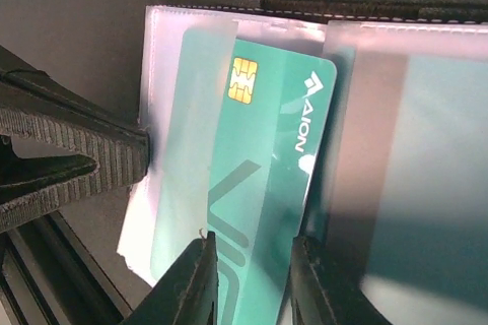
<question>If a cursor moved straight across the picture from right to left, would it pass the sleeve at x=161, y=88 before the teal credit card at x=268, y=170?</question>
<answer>No</answer>
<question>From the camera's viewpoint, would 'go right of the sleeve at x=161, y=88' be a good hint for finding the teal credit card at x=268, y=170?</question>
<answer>Yes</answer>
